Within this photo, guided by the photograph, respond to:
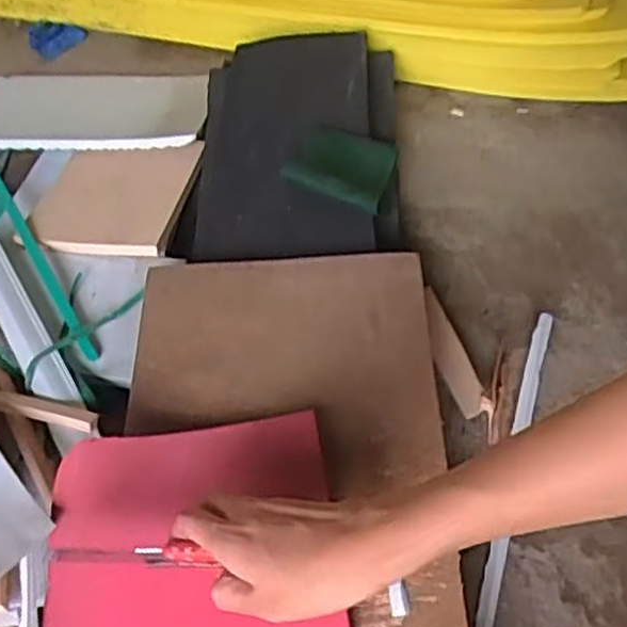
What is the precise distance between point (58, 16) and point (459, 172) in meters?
0.565

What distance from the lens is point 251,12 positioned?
0.881 meters

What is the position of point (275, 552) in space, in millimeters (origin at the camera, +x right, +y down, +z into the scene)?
(-19, 121, 391)

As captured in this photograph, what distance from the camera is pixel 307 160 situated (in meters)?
0.705

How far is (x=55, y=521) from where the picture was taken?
470 mm

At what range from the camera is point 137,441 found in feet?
1.668

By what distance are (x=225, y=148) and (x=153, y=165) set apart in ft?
0.250

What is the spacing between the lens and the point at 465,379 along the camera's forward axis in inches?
24.57

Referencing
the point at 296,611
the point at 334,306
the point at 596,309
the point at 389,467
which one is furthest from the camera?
the point at 596,309

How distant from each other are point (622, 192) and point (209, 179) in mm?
402

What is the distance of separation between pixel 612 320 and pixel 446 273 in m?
0.147

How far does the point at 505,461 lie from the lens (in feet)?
1.199

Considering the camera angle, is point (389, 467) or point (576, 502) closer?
point (576, 502)

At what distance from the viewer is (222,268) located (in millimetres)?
638

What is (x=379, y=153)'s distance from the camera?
708 millimetres

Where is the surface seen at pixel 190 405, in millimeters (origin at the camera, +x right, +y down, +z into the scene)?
(-89, 67, 559)

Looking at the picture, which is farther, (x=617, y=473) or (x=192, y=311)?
(x=192, y=311)

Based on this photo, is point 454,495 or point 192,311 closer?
point 454,495

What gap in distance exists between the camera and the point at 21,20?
39.92 inches

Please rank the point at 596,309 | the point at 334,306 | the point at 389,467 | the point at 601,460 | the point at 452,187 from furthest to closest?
the point at 452,187 → the point at 596,309 → the point at 334,306 → the point at 389,467 → the point at 601,460

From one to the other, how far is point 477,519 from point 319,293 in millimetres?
278

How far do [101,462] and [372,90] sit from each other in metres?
0.530

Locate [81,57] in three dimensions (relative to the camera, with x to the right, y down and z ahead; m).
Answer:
(-0.294, -0.325, 0.967)
